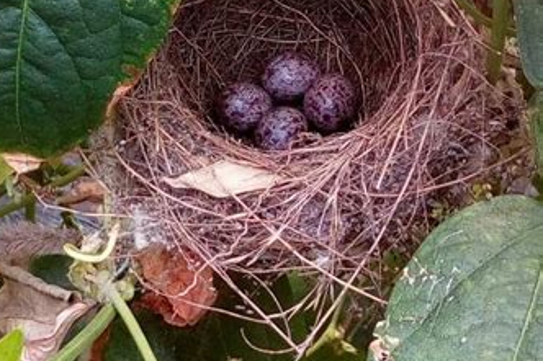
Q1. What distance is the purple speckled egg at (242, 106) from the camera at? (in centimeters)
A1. 59.4 cm

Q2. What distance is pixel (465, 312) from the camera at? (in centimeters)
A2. 41.4 cm

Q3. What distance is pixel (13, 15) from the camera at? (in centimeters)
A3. 40.5 cm

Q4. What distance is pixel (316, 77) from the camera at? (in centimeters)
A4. 60.5 cm

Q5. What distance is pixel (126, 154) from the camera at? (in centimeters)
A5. 48.7 cm

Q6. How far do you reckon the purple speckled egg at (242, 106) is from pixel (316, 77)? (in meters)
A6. 0.032 m

